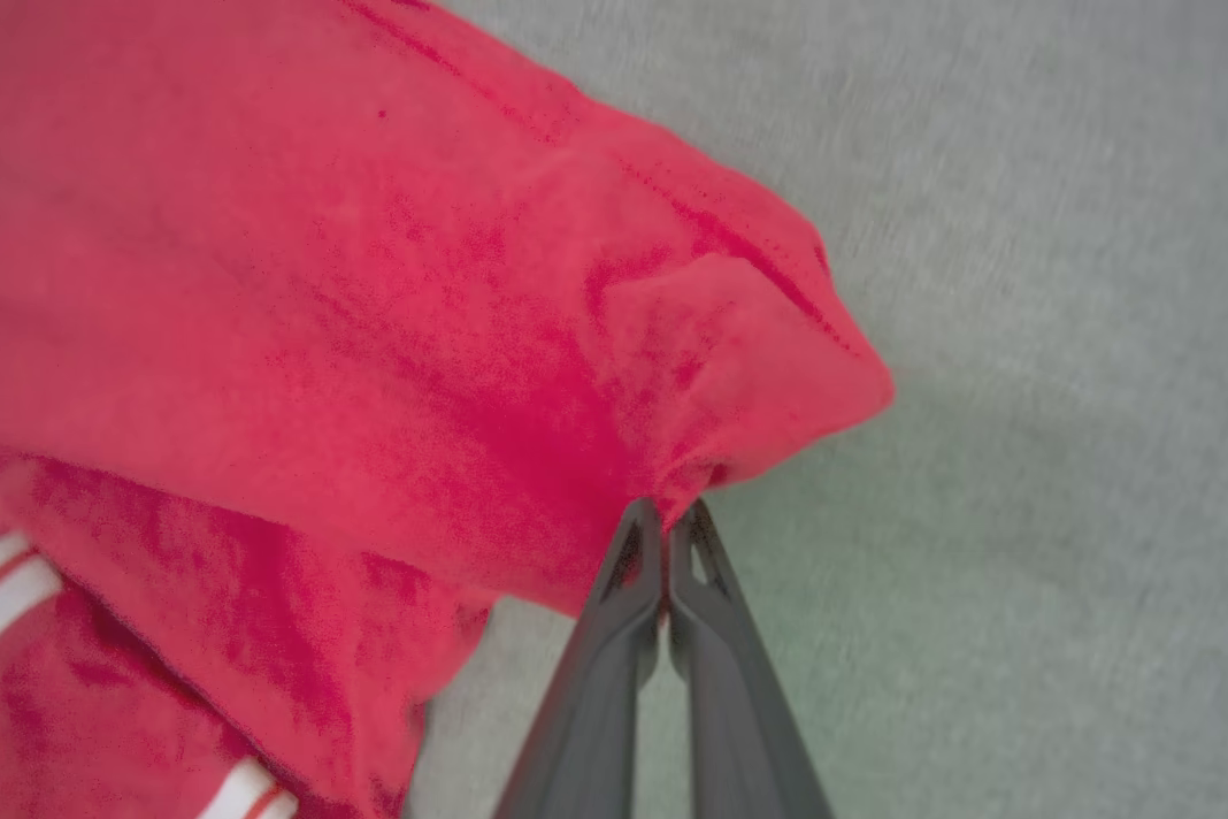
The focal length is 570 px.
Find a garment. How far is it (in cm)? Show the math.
Position in the image: (363, 312)
Opposite edges: (67, 634), (519, 55)
Size in the image = √((519 − 67)² + (634 − 55)²) = 735 px
True size ≈ 19.3 cm
Depth = focal length × true size ÷ size in the image = 570 × 19.3 ÷ 735 = 15.0 cm
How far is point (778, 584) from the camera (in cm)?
15.7
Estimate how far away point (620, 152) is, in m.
0.150
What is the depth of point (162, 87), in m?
0.157
